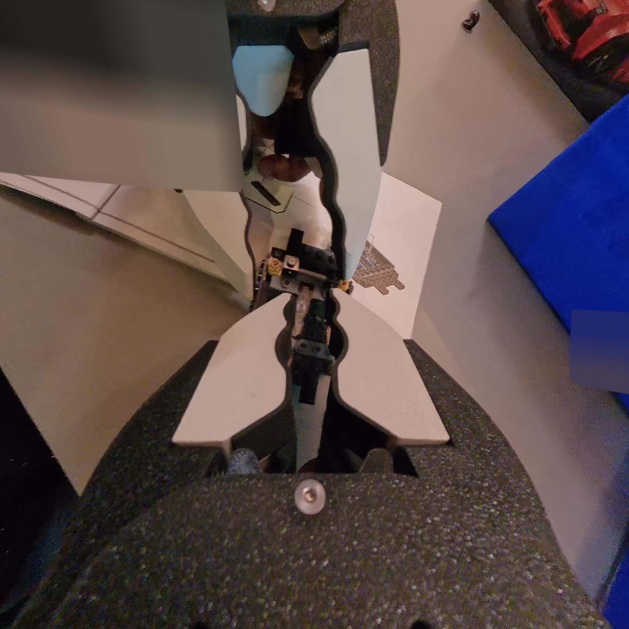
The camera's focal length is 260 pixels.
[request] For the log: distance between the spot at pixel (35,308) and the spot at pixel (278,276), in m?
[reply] 0.115 m.
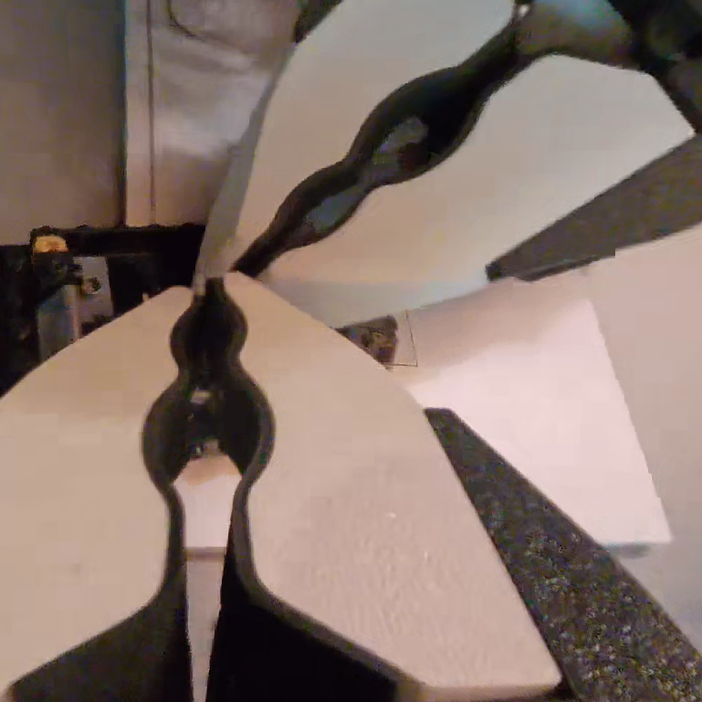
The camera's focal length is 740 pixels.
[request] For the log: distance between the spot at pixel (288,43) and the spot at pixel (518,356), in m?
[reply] 0.114 m.
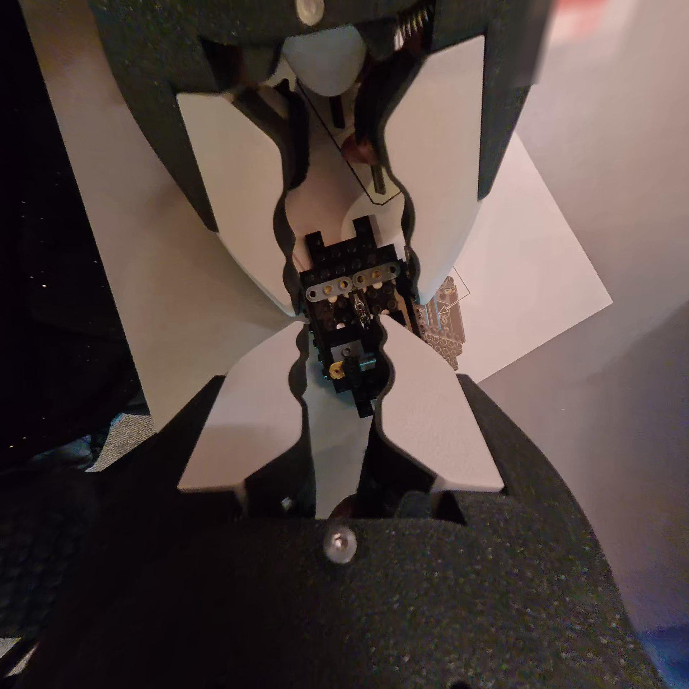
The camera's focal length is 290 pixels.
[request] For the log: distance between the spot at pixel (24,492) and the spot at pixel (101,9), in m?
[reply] 0.293 m.
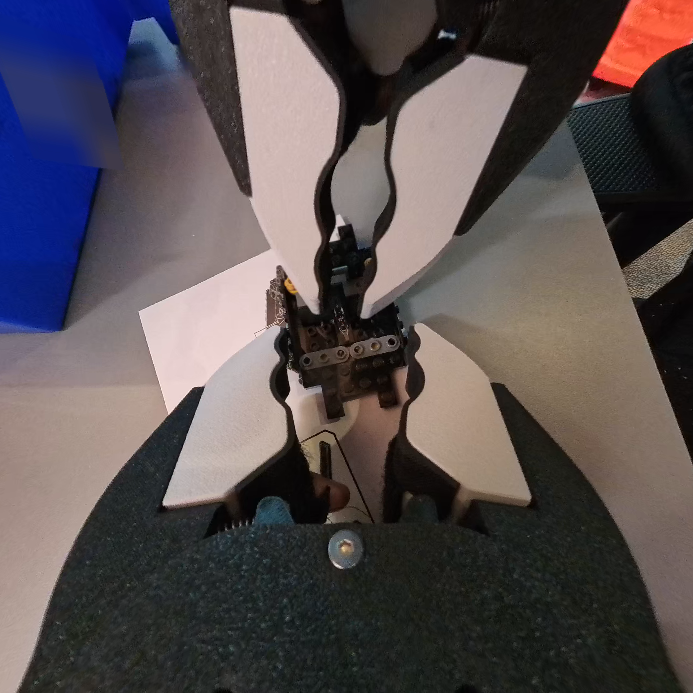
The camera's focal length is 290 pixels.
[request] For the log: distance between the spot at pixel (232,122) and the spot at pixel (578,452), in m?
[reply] 0.175 m.
